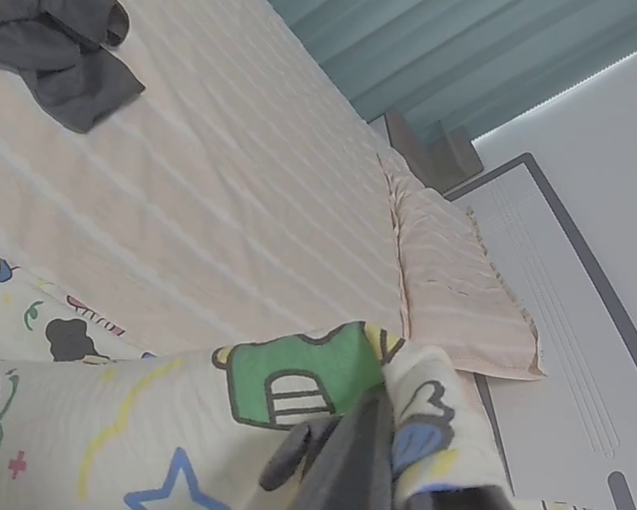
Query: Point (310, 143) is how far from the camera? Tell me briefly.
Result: Roughly 92.9 centimeters from the viewpoint.
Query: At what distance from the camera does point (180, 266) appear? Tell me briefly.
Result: Point (180, 266) sits about 47.0 centimeters away.
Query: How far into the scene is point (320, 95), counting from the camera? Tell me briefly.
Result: 112.3 centimeters or so.
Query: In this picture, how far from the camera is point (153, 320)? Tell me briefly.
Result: 41.3 centimeters or so.
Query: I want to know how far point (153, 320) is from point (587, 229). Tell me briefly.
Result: Approximately 123.4 centimeters.
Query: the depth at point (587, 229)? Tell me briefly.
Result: About 112.2 centimeters.
